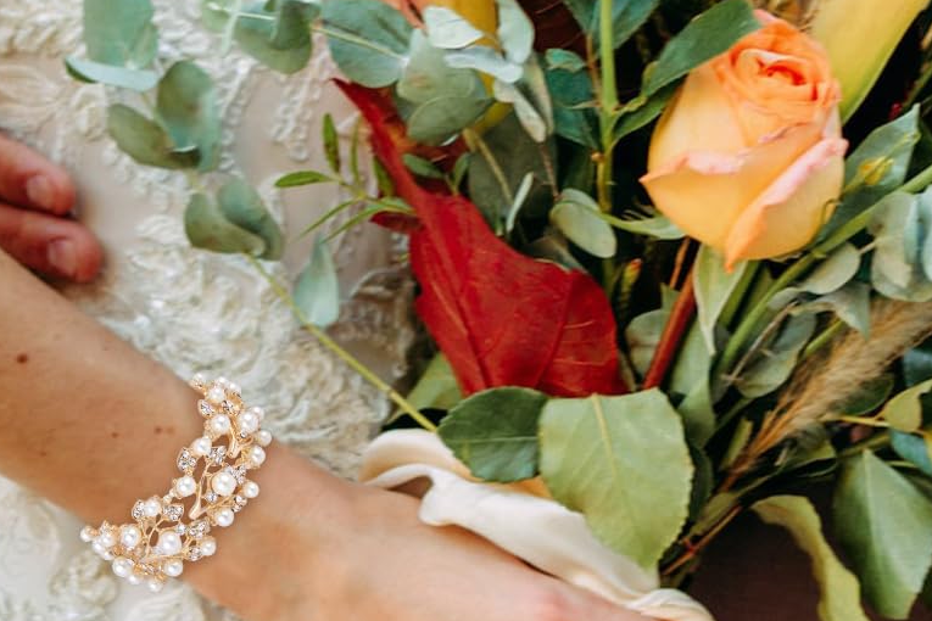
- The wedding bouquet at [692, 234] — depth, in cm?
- Roughly 98.1 cm
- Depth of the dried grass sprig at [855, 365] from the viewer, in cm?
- Roughly 101.7 cm
